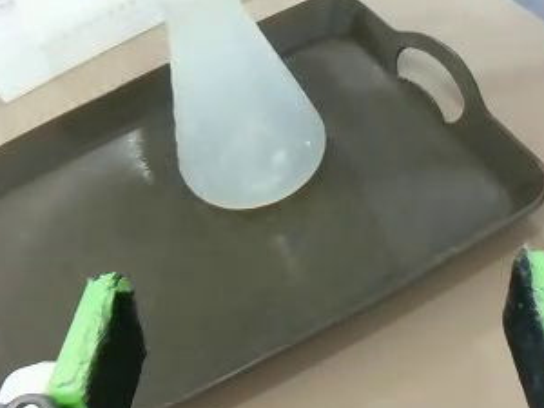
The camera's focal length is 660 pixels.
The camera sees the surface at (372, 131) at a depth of 47 centimeters.
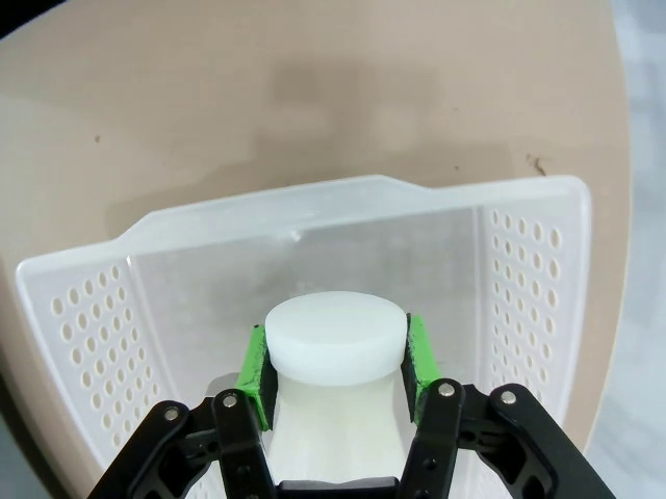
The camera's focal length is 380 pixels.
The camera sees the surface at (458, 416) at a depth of 9 centimeters.
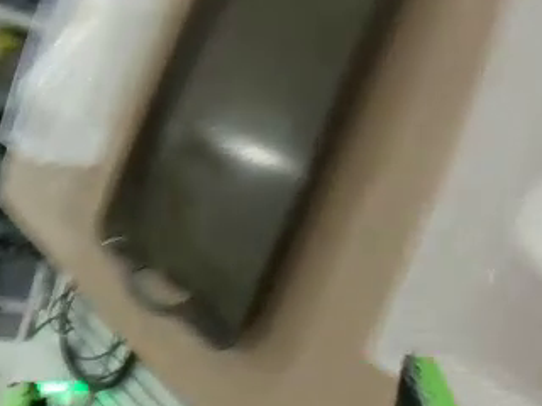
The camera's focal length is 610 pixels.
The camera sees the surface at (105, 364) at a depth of 92 centimeters.
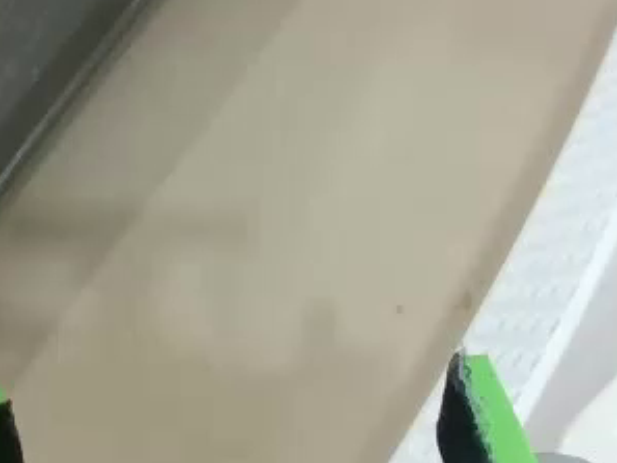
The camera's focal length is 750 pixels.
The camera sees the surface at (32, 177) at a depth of 24 centimeters.
